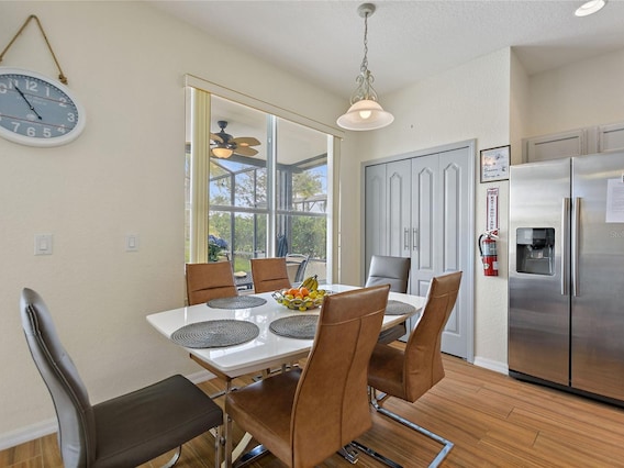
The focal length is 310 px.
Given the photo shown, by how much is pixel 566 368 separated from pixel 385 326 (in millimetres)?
1851

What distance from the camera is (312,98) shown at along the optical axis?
11.3 feet

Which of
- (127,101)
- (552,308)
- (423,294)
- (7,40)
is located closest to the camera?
(7,40)

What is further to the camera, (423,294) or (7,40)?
(423,294)

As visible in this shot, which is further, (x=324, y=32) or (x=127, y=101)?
(x=324, y=32)

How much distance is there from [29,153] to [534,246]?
3604 mm

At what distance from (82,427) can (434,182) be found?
129 inches

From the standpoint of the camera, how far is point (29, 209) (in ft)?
5.60

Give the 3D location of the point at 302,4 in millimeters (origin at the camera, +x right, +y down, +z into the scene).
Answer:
(-72, -1633, 2202)

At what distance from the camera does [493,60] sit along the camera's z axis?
2.87 metres

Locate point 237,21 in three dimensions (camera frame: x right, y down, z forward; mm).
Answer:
(-579, -1645, 2365)

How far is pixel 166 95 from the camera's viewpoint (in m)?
2.28

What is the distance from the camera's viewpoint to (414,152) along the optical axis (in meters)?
3.41

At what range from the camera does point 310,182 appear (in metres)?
3.67

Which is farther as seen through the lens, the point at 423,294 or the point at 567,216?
the point at 423,294

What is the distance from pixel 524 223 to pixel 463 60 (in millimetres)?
1634

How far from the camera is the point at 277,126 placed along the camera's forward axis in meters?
3.29

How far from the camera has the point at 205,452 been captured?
1.69 meters

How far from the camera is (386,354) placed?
1.88 metres

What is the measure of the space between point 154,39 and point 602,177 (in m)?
3.35

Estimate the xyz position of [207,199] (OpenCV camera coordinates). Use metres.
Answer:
(-0.87, -0.29, 2.52)

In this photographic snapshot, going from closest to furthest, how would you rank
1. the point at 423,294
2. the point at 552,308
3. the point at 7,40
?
1. the point at 7,40
2. the point at 552,308
3. the point at 423,294

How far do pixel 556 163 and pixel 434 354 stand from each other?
1867 millimetres
